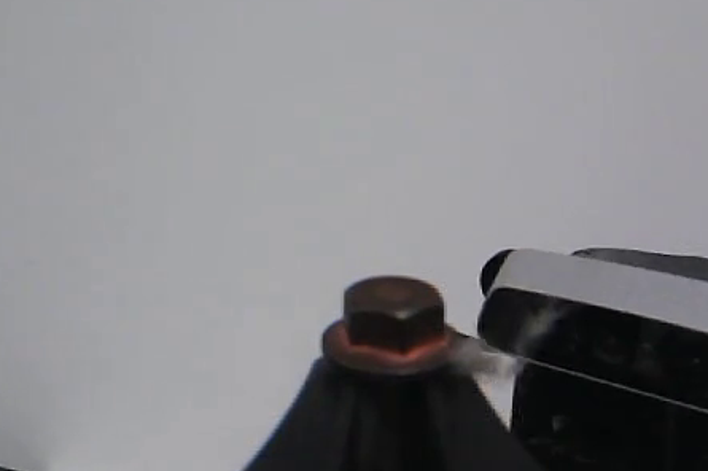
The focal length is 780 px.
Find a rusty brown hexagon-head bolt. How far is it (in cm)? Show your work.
Pixel: (393, 314)
Endpoints: (344, 315), (444, 315)
Span in the image = 444 − 344 = 100 px
Real span ≈ 1.4 cm
Distance = focal length × real span / span in the image = 780 × 1.4 / 100 = 10.9 cm
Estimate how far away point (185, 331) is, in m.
0.687
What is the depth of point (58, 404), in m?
0.740
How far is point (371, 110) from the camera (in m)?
0.595
